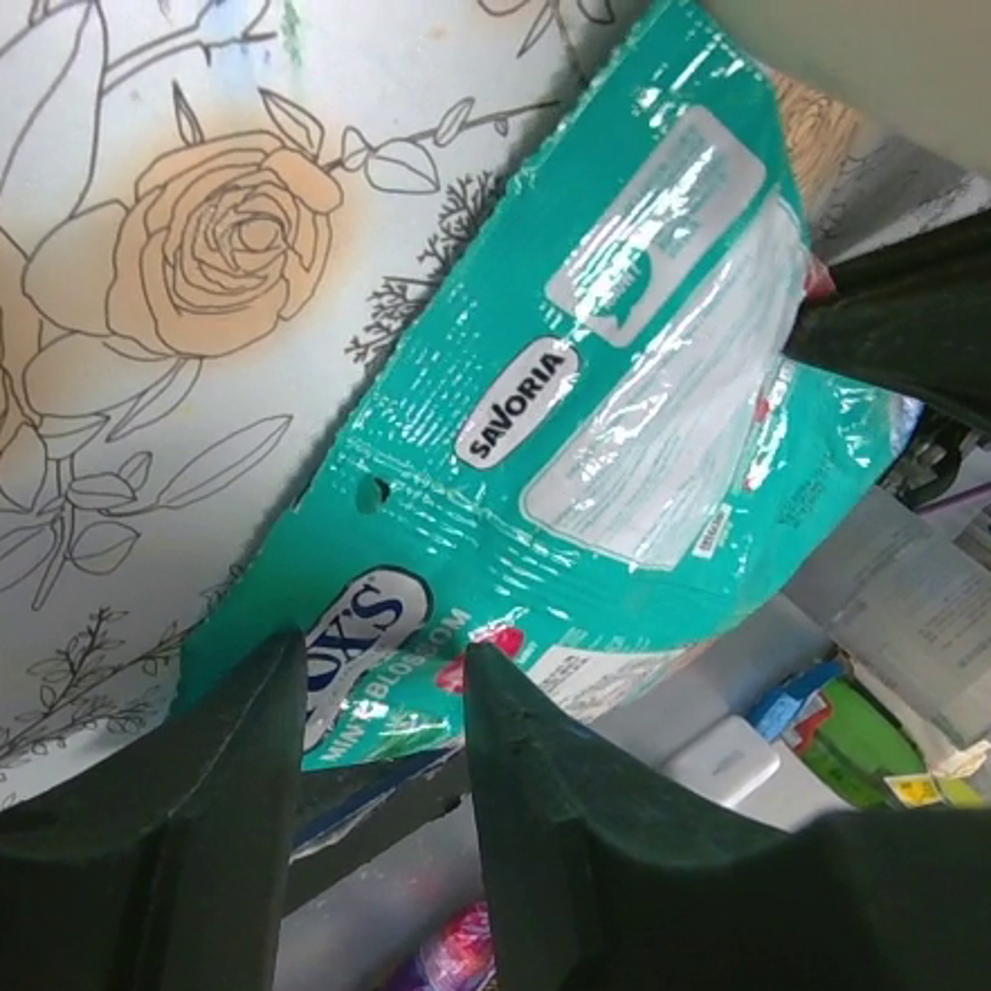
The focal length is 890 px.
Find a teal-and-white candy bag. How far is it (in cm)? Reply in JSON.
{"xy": [583, 470], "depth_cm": 14.1}
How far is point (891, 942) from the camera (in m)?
0.030
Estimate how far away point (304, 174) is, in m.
0.092
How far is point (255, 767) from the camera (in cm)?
8.8
